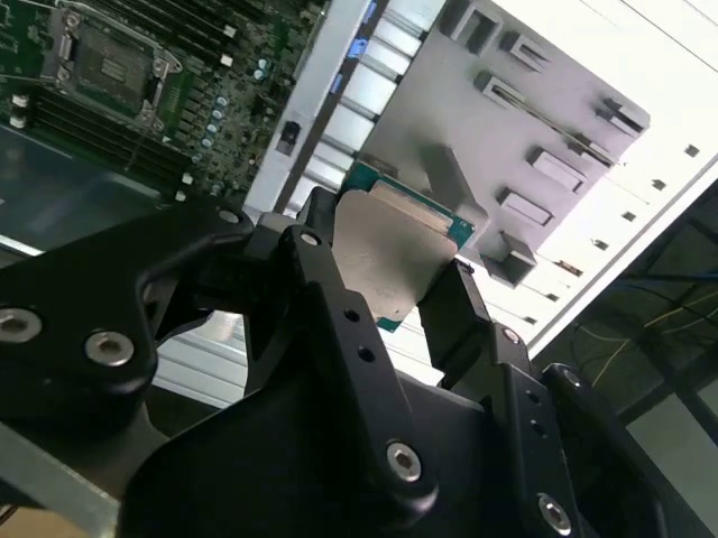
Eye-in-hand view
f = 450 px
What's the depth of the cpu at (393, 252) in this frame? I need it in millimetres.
145 millimetres.
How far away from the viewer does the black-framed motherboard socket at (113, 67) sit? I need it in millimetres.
372 millimetres.
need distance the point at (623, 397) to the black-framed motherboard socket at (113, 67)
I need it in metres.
2.04 metres.
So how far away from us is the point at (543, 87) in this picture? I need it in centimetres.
39 centimetres.
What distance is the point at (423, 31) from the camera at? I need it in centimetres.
37 centimetres.
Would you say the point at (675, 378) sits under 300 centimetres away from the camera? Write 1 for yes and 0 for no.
1
